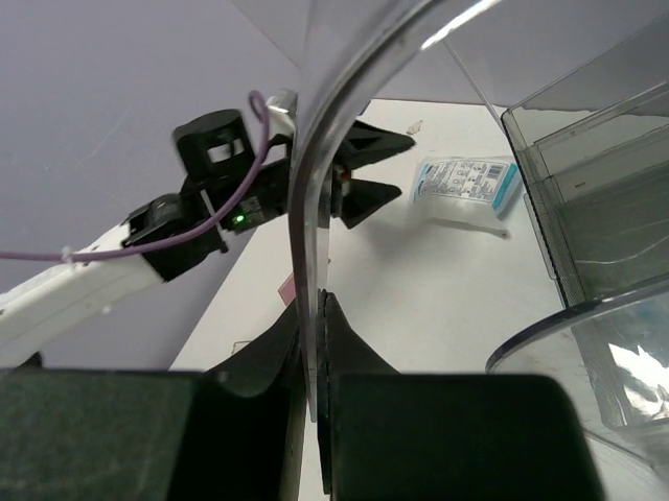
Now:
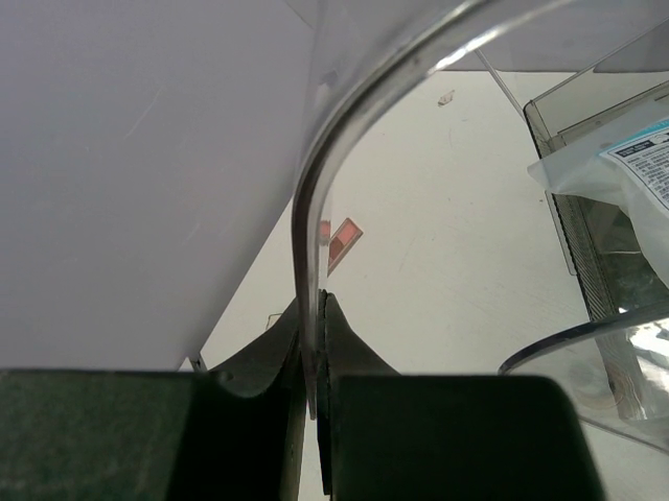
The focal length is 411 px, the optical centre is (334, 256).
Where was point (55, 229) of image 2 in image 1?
[7, 253]
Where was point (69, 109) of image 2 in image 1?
[26, 129]
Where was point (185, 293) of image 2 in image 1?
[148, 320]
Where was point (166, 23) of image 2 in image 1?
[133, 45]
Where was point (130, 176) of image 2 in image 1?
[91, 199]
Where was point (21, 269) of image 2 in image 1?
out of view
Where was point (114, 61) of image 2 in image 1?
[76, 81]
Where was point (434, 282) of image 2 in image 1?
[399, 314]
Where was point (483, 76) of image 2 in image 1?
[449, 108]
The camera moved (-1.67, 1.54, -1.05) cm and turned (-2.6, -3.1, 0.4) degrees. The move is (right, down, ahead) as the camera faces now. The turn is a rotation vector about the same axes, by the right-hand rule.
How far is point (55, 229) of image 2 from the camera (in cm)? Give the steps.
Same point in image 1: (7, 253)
Lens distortion: small
With the camera's turn undone = (7, 253) rotated by (2.6, 3.1, -0.4) degrees = (41, 237)
Shift in x = 41 - 55 = -14 px
Pixels from centre = 41 - 334 = -293 px
Depth = (focal length * move right - pixels from centre * move ahead) / shift = (411 * (-1.67) - (-293) * (-1.05)) / (-14) = (-686.37 - 307.65) / (-14) = -994.02 / (-14) = 71.0 cm
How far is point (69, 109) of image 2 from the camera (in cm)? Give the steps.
Same point in image 1: (26, 129)
Lens distortion: small
With the camera's turn undone = (26, 129) rotated by (2.6, 3.1, -0.4) degrees = (54, 116)
Shift in x = 54 - 69 = -15 px
Pixels from centre = 54 - 334 = -280 px
Depth = (focal length * move right - pixels from centre * move ahead) / shift = (411 * (-1.67) - (-280) * (-1.05)) / (-15) = (-686.37 - 294) / (-15) = -980.37 / (-15) = 65.4 cm
